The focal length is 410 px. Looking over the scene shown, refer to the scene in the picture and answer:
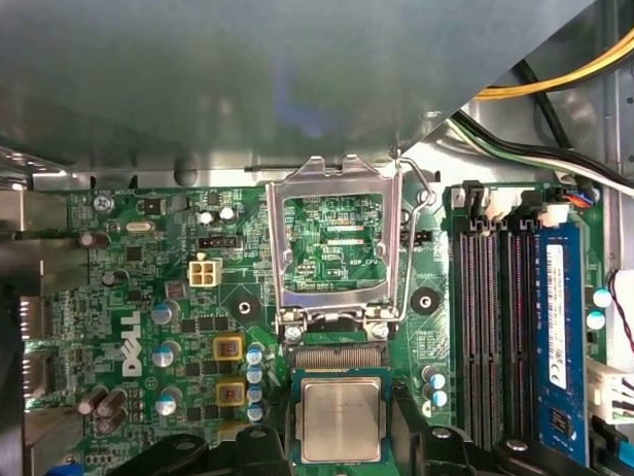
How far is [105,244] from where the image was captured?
0.161 metres

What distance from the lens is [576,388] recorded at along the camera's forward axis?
0.469ft

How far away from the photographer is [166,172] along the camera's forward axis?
0.566ft

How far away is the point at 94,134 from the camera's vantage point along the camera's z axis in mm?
114

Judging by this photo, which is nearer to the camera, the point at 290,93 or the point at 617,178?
the point at 290,93

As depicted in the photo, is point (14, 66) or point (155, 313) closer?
point (14, 66)

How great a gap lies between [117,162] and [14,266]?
50 millimetres

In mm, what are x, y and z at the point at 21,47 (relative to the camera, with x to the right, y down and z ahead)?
(-46, -30, 63)

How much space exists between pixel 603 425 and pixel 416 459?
0.337 ft

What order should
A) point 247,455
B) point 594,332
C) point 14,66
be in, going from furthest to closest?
point 594,332 → point 247,455 → point 14,66

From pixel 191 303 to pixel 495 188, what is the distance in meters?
0.130

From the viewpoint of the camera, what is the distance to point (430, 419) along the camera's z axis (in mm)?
171

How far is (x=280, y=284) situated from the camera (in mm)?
158

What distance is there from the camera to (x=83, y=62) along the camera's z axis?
6.9cm

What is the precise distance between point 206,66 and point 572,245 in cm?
13.7

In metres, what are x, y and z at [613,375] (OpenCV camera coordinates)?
(0.112, 0.052, 0.151)

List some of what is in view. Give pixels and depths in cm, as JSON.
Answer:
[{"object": "green board", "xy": [154, 329], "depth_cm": 16.5}, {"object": "cpu", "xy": [342, 418], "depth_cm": 14.9}, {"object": "swung-open load plate", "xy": [287, 245], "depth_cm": 16.4}]

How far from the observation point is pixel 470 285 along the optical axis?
0.554 feet
